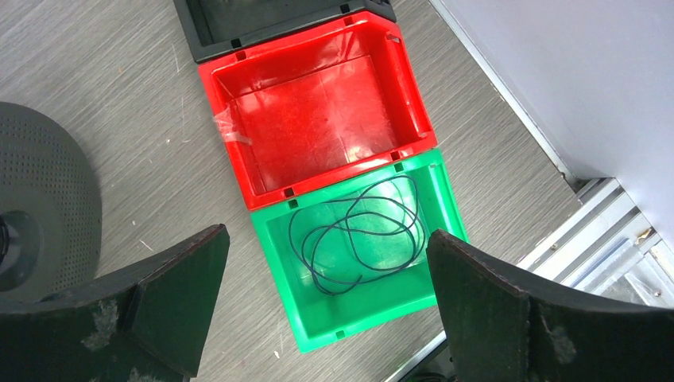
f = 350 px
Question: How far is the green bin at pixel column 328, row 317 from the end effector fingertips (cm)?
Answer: Approximately 17.5 cm.

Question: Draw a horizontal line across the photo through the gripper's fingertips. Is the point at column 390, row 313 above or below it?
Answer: In the photo, the point at column 390, row 313 is below the gripper's fingertips.

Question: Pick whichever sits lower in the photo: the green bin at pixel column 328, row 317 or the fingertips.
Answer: In the photo, the green bin at pixel column 328, row 317 appears lower than the fingertips.

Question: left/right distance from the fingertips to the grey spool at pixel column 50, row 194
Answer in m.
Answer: Just about 0.215 m to the left.

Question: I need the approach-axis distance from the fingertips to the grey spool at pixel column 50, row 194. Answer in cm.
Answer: 8.7 cm or so.

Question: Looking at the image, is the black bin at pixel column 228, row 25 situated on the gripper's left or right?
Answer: Left, that's it.

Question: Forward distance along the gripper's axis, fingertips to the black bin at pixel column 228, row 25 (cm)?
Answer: 26.1 cm or so.

